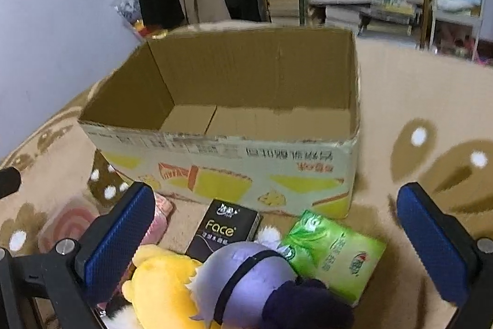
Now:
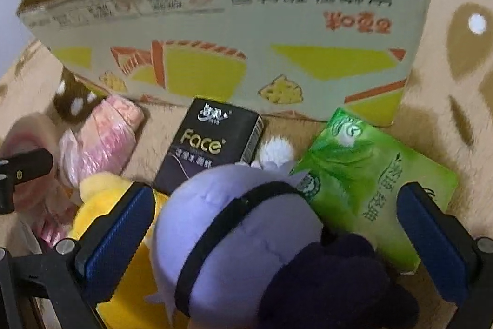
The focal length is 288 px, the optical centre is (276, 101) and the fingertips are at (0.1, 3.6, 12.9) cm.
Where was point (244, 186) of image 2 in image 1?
[253, 251]
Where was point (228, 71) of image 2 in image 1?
[239, 186]
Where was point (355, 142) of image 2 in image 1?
[315, 228]
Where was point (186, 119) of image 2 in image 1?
[208, 213]
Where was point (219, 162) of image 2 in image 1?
[232, 241]
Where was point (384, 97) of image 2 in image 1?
[336, 202]
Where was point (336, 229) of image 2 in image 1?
[304, 276]
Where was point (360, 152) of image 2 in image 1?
[319, 234]
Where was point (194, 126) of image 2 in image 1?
[214, 218]
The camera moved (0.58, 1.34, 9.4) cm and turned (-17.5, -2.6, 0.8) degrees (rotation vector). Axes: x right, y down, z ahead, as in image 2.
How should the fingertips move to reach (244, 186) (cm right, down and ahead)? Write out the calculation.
Match in image 1: (253, 251)
Lens distortion: too large to triangulate
Depth by eye ≈ 9.6 cm
Right of the camera = (x − centre x) × depth ÷ focal length = (244 − 276) × 9.6 ÷ 288 = -1.1 cm
Down from the camera = (y − centre y) × depth ÷ focal length = (186 − 101) × 9.6 ÷ 288 = 2.8 cm
From the fingertips = (right, down, depth) − fingertips = (-1.1, 2.8, 9.6) − (0.1, 3.6, 12.9) = (-1.2, -0.8, -3.3) cm
Would the fingertips close on that exact spot? maybe
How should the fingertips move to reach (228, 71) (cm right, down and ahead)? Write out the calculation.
Match in image 1: (239, 186)
Lens distortion: small
With the camera's turn undone = (239, 186) rotated by (17.5, 2.6, -0.8) degrees = (254, 96)
Shift in x = 254 − 228 = 26 px
Pixels from centre = 254 − 276 = -22 px
Depth = (focal length × move right − pixels from centre × move ahead) ÷ shift = (288 × 0.58 − (-22) × 9.4) ÷ 26 = (167.04 − (-206.8)) ÷ 26 = 373.84 ÷ 26 = 14.4 cm
Right of the camera = (x − centre x) × depth ÷ focal length = (228 − 276) × 14.4 ÷ 288 = -2.4 cm
Down from the camera = (y − centre y) × depth ÷ focal length = (71 − 101) × 14.4 ÷ 288 = -1.5 cm
From the fingertips = (right, down, depth) − fingertips = (-2.4, -1.5, 14.4) − (0.1, 3.6, 12.9) = (-2.5, -5.1, 1.5) cm
Would the fingertips close on that exact spot? no
